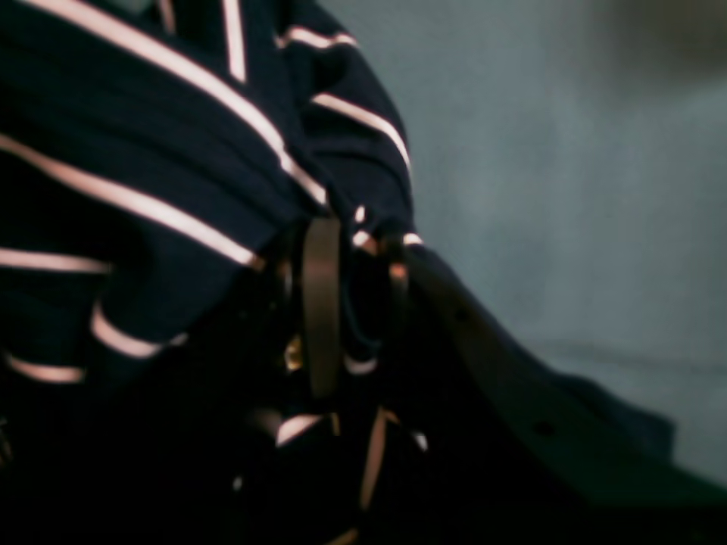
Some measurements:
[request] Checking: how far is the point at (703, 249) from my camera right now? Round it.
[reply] 20 centimeters
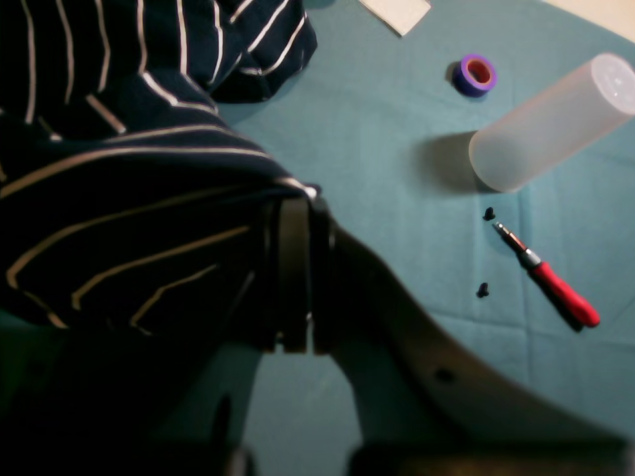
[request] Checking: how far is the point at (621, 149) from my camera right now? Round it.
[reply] 53 centimeters
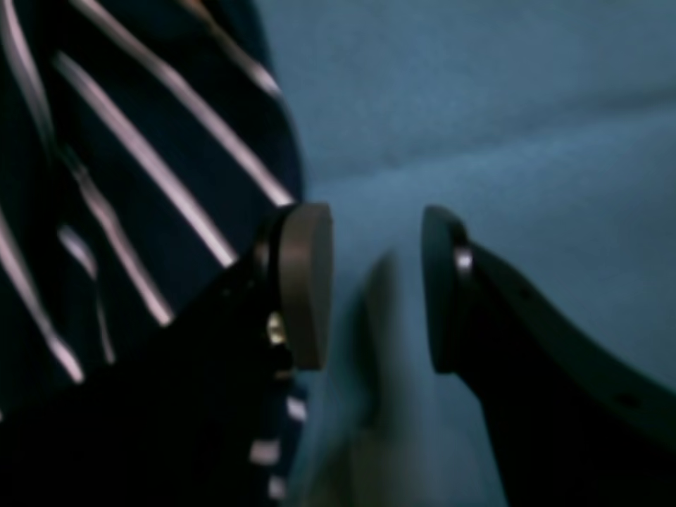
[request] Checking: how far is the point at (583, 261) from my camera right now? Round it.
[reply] 12 centimeters
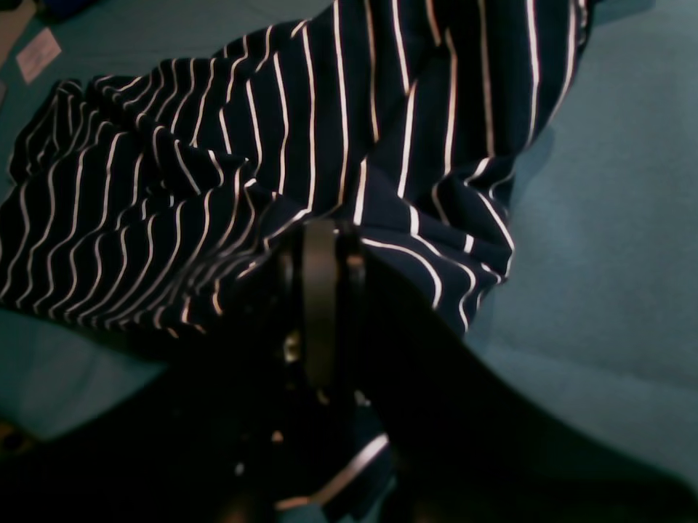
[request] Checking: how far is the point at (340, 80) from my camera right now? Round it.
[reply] 32 centimeters
